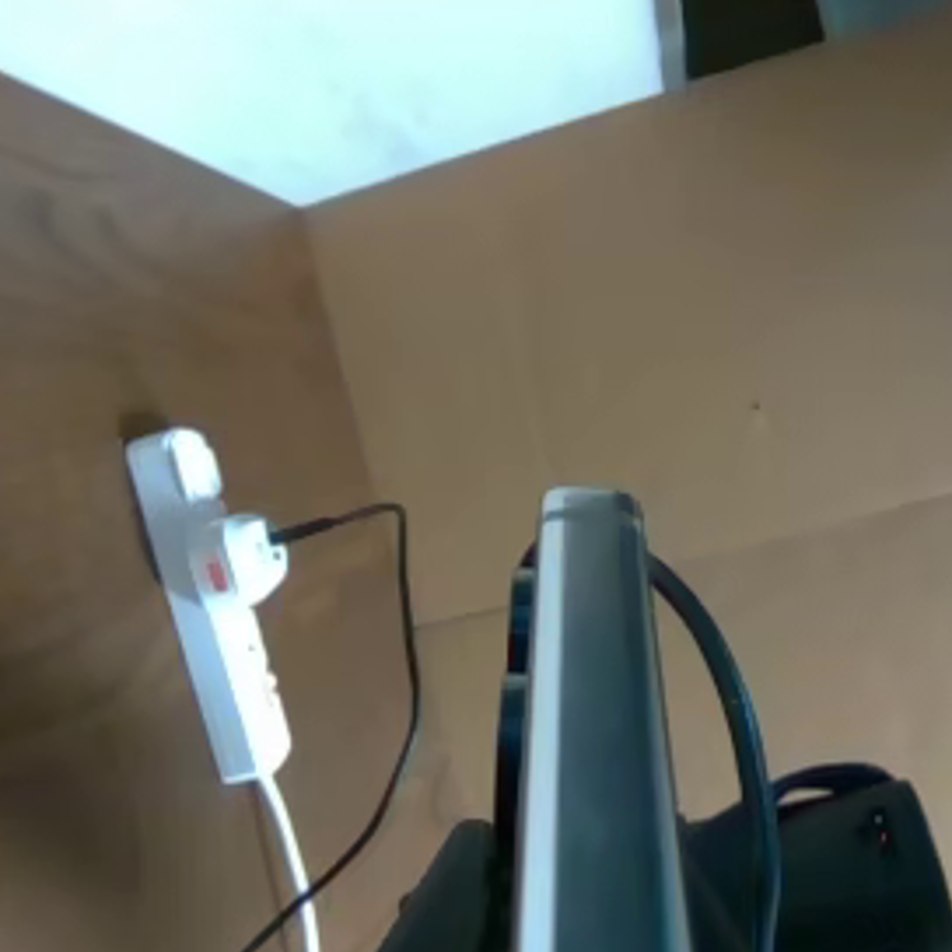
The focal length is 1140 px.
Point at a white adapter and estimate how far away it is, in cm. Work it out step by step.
Location: (218, 561)
Endpoints: (179, 429), (282, 756)
Apparent size = √((282 − 179)² + (756 − 429)²) = 343 px
Physical size ≈ 20.4 cm
Depth = focal length × physical size / apparent size = 1140 × 20.4 / 343 = 67.8 cm
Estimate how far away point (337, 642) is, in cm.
88.7
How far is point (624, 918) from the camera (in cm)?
6.6
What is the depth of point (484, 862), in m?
0.083
